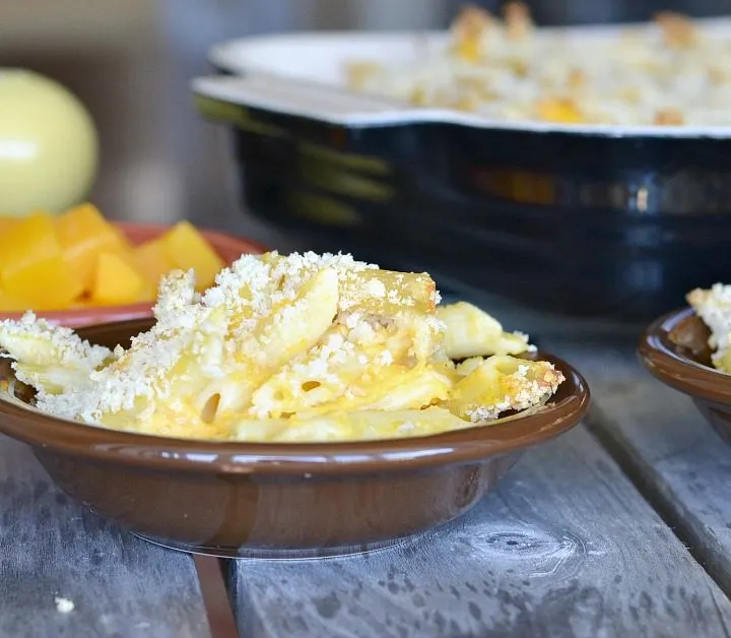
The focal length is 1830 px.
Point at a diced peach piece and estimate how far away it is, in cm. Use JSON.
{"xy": [86, 240], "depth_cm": 51.9}
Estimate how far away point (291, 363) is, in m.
0.389
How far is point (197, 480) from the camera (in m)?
0.377
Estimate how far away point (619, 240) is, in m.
0.505
